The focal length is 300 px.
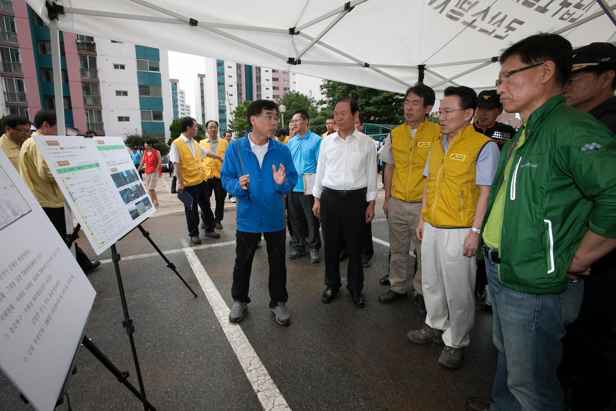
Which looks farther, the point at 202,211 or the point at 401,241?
the point at 202,211

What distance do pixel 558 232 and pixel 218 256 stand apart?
14.3 ft

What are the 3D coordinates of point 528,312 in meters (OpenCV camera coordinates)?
(1.07, 0.52, 1.46)

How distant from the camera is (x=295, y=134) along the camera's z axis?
5035 mm

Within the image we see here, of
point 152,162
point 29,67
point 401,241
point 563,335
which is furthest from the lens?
point 29,67

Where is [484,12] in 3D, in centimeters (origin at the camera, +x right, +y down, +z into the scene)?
(225, -246, 384)

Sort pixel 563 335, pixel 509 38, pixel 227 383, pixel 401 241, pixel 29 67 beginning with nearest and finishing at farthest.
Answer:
pixel 563 335, pixel 227 383, pixel 401 241, pixel 509 38, pixel 29 67

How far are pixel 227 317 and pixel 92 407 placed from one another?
1.26 meters

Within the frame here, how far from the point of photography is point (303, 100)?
46.2m

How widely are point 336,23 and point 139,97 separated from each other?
37035 mm

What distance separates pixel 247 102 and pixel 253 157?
48.4 metres

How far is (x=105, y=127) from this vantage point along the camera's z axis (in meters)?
32.3

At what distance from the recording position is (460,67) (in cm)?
585

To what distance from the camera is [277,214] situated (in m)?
2.95

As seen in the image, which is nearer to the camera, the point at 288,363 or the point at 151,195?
the point at 288,363

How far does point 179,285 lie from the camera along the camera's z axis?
381 centimetres

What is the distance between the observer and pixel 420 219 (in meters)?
2.72

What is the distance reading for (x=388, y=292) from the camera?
3.40m

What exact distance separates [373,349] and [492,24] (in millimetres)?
4433

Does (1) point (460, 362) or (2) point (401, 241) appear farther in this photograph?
(2) point (401, 241)

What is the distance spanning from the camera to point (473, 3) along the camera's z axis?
370 centimetres

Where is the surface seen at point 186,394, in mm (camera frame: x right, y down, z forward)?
(-853, 1324, 2113)

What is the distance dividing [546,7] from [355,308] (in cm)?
435
